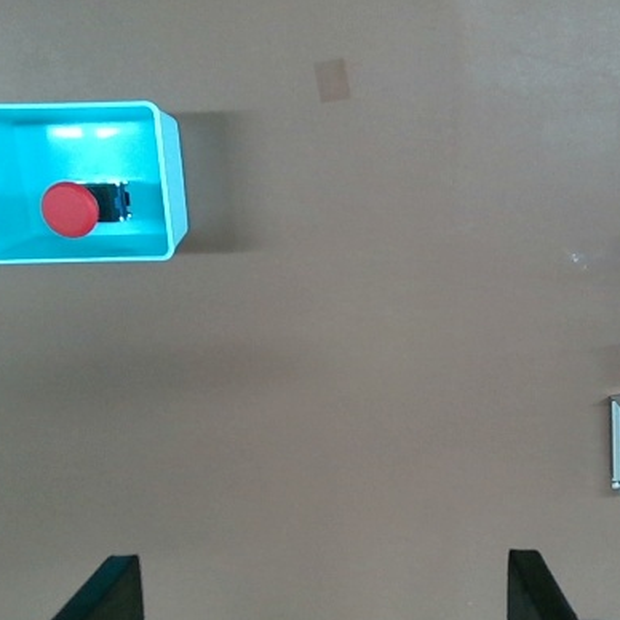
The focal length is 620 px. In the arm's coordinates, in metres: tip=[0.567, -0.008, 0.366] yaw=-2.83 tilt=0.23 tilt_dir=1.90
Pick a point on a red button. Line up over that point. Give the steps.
Red button: pixel (69, 206)
Where the gripper would land: (352, 270)
Gap right in the picture ≈ -0.188 m
Gap up in the picture ≈ 0.067 m
Picture right, in the arm's axes = (cos(yaw), sin(yaw)) = (cos(-2.83), sin(-2.83)) = (-0.952, -0.307)
Picture up, in the arm's axes = (-sin(yaw), cos(yaw)) = (0.307, -0.952)
Move = gap right × picture right + gap up × picture up = -0.188 × (-0.952, -0.307) + 0.067 × (0.307, -0.952) = (0.200, -0.006) m
New position = tip + move = (0.567, -0.008) + (0.200, -0.006) = (0.767, -0.014) m
Length of the move = √(0.200² + (-0.006)²) = 0.200 m
Lined up before the move (within 0.02 m)? 0.200 ≥ 0.02, so no
